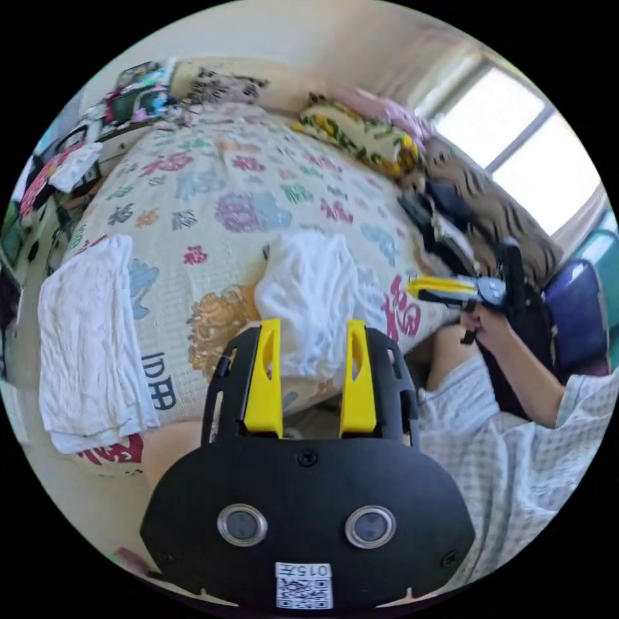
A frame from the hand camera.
[INFO] camera-to-point 239,264 distance (cm): 36
[INFO] depth of the patterned bedspread @ 212,193 (cm): 41
[INFO] shallower of point 406,322 and point 451,269: point 406,322
[INFO] viewer distance to point 204,271 (cm): 33
[INFO] Euclidean distance point 406,322 to the patterned bedspread @ 212,193 (cm): 69
[INFO] straight-line distance point 204,271 to point 293,398 (cm): 31
[INFO] viewer distance to point 474,348 (cm): 44
[INFO] nearer the camera, point 378,311 or point 293,398: point 293,398
